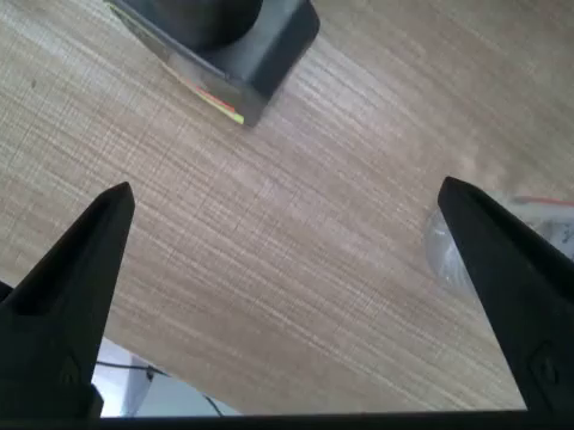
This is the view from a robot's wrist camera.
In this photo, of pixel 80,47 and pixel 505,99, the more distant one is pixel 505,99.
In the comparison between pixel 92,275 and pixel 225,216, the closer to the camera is pixel 92,275.
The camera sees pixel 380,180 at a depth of 21.8 centimeters.
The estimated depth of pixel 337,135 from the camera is 21.1 centimeters.
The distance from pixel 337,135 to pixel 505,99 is 9.6 centimeters.
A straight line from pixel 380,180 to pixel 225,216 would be 8.6 centimeters long.
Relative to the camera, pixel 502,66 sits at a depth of 22.3 centimeters.
